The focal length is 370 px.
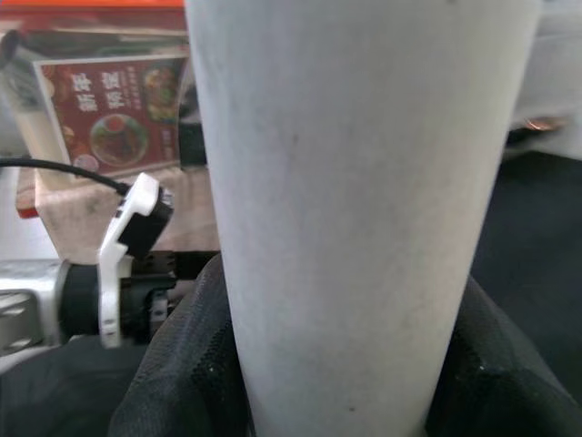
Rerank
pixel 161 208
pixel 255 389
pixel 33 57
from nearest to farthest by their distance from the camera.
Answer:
pixel 255 389 < pixel 161 208 < pixel 33 57

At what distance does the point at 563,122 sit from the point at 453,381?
54.8 centimetres

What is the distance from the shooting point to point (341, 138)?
4.6 centimetres

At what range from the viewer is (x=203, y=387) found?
55 mm

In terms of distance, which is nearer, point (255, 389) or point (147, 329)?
point (255, 389)

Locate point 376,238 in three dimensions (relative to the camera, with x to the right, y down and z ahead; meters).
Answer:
(0.012, 0.003, 0.051)

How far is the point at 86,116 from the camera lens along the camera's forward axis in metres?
0.468

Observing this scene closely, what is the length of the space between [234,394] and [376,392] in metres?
0.023

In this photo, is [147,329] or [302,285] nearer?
[302,285]

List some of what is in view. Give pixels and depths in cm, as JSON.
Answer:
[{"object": "leg", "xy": [354, 183], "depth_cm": 4.9}]

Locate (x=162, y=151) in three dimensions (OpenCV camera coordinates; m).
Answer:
(-0.186, -0.089, 0.530)

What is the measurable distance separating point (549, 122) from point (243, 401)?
543 mm

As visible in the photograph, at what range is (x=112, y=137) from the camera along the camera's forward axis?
19.38 inches

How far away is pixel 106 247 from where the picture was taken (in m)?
0.208

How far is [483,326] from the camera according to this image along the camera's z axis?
0.062m

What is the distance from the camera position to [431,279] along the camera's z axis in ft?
0.173

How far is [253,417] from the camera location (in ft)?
0.219

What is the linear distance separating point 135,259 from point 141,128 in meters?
0.322
